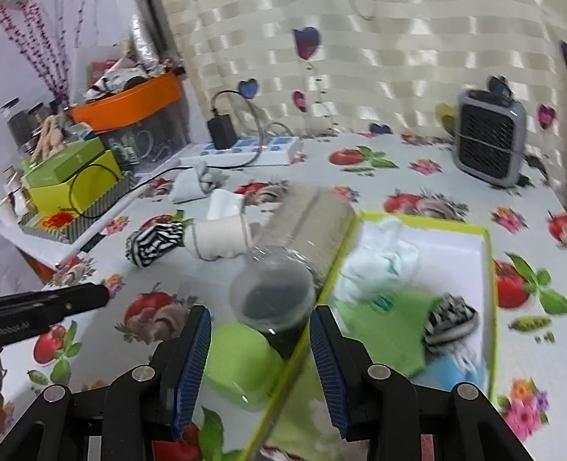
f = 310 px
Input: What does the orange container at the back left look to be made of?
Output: It looks like it's made of plastic.
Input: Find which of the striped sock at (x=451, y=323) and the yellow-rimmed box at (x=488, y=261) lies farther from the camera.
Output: My answer is the yellow-rimmed box.
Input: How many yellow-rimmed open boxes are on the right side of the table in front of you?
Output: Just one.
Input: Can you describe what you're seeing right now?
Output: I see my black gripper fingers over a table with a fruit-and-flower print cover, holding a yellow-rimmed box of crumpled cloth-like items, some rolled or rounded objects, a small dark speaker-like device and a cluttered pile of containers at the left.
